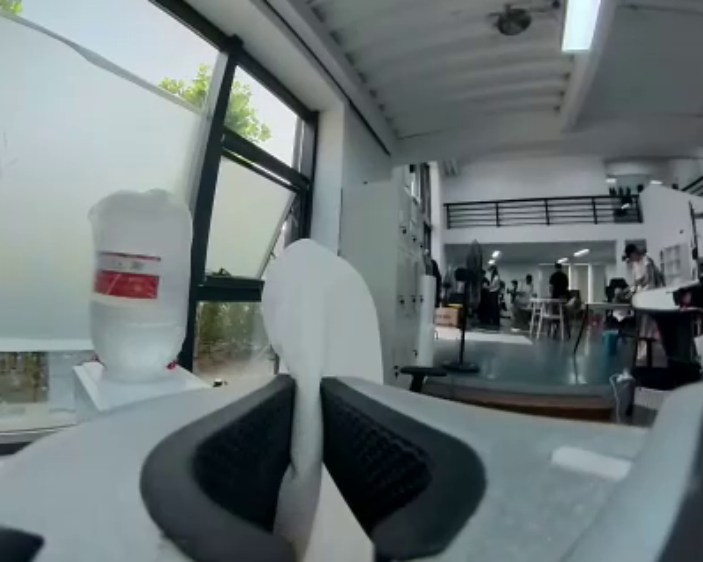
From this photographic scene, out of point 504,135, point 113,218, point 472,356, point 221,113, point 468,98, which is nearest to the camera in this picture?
point 113,218

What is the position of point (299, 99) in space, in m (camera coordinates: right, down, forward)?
(-0.377, -1.438, 1.793)

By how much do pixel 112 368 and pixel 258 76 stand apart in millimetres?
1824

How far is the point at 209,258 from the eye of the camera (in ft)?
4.518

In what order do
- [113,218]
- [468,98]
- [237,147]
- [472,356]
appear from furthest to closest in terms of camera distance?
[472,356]
[468,98]
[237,147]
[113,218]

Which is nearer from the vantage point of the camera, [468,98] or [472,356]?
[468,98]

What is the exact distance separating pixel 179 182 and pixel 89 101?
54.7cm

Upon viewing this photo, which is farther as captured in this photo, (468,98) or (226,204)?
(468,98)

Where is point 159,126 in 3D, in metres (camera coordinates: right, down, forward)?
(-0.865, -0.702, 0.896)

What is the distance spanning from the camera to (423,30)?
1.378 m

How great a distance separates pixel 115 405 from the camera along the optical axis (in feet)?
1.322

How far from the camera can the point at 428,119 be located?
2477mm

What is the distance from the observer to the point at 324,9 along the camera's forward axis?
120.5 centimetres

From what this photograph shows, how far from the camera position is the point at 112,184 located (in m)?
0.762

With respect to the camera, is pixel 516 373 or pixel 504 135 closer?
pixel 504 135

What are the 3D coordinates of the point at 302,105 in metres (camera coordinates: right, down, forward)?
(-0.358, -1.425, 1.851)

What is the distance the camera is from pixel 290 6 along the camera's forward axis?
1022mm

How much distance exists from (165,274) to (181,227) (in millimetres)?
136

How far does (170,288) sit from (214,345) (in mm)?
969

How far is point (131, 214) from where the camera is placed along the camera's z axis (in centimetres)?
46.0

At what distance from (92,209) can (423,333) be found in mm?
2463

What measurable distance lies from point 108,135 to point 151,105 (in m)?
0.264

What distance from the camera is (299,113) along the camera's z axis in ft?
6.062
